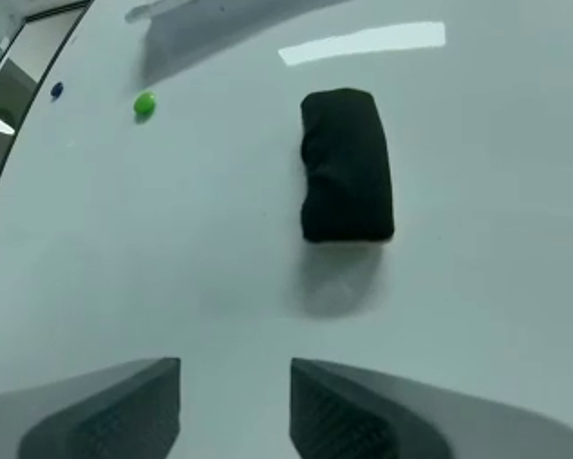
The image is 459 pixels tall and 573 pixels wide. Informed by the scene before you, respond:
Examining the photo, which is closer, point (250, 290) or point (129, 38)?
point (250, 290)

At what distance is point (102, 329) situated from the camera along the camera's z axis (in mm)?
209

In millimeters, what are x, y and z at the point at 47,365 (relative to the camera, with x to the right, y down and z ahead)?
(-254, 155, 208)

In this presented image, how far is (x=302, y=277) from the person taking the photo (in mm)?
192

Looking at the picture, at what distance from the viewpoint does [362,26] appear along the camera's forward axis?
240 millimetres

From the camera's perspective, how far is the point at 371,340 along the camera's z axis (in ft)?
0.568

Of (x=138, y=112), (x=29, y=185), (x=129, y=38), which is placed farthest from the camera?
(x=129, y=38)

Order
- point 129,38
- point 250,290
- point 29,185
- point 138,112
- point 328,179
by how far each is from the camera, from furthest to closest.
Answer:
point 129,38
point 29,185
point 138,112
point 250,290
point 328,179

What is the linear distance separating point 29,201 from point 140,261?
9.83 inches

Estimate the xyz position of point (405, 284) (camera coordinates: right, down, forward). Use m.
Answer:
(0.080, 0.036, 0.178)

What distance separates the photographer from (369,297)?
18.1 cm

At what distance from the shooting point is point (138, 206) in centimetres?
23.7

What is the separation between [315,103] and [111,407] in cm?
20.2

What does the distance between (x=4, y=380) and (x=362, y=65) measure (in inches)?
22.06

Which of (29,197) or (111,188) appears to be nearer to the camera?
(111,188)

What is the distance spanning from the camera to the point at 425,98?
0.683ft

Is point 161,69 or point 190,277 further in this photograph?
point 161,69

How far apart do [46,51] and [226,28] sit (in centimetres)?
213.5

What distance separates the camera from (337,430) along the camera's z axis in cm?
8.2

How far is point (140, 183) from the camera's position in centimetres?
24.4

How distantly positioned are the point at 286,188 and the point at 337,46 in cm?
15.7

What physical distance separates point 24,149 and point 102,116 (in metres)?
0.208

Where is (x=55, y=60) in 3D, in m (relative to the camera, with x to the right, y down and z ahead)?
(-0.460, -0.360, 0.379)
